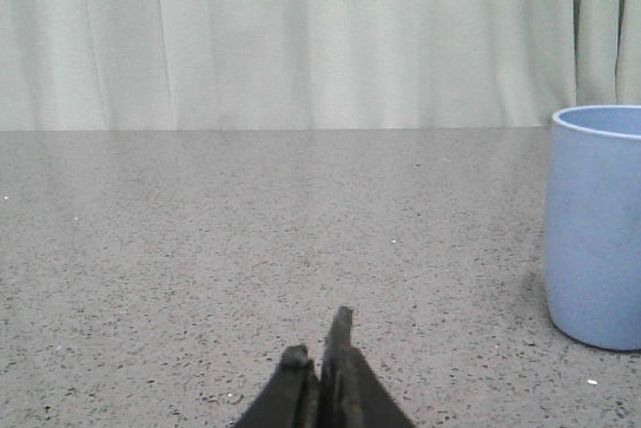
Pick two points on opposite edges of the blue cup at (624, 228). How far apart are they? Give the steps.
Physical size ≈ 12.1 cm
Edge pixels: (624, 105), (624, 349)
Size in the image = 349 - 105 = 244 px
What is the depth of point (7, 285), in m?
0.36
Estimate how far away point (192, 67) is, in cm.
73.2
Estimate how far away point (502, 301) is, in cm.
32.7
